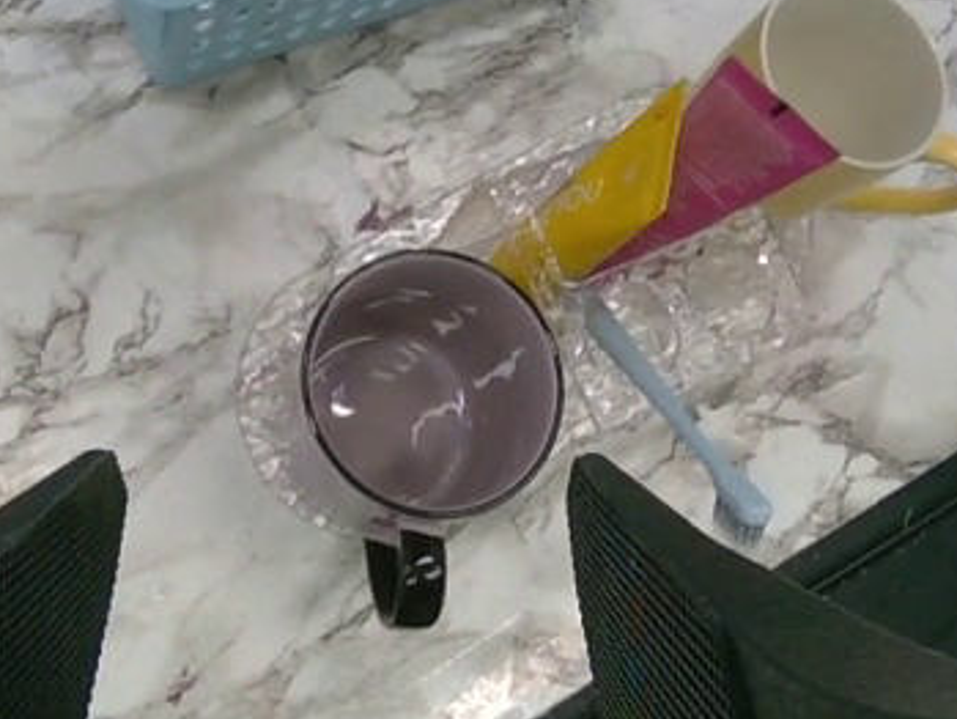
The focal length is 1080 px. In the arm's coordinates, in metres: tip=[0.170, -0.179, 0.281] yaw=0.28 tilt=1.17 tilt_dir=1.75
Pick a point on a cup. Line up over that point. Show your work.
Cup: at (429, 363)
Going straight down, the gripper lands at: (204, 591)
Error right in the picture: about 0.083 m
Error up in the picture: about 0.090 m
Picture right, in the arm's axes = (cos(yaw), sin(yaw)) = (cos(0.28), sin(0.28)) = (0.961, 0.276)
Picture up, in the arm's axes = (-sin(yaw), cos(yaw)) = (-0.276, 0.961)
Move = error right * picture right + error up * picture up = 0.083 * (0.961, 0.276) + 0.090 * (-0.276, 0.961) = (0.055, 0.109) m
Target = tip + move = (0.170, -0.179) + (0.055, 0.109) = (0.225, -0.070) m
Distance to move = sqrt(0.055^2 + 0.109^2) = 0.122 m
Lined up before moving (within 0.02 m)? 0.122 >= 0.02, so no
